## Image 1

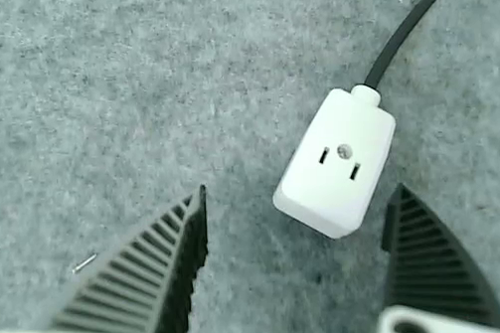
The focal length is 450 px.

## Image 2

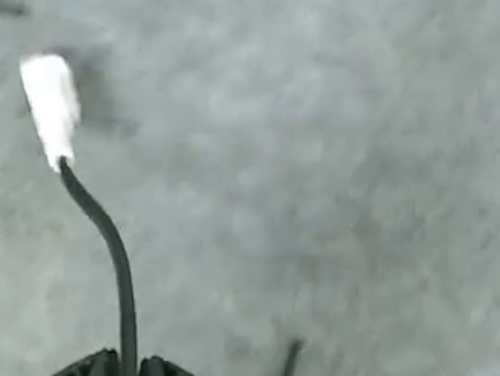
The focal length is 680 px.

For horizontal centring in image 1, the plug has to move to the left.
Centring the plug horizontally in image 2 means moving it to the right.
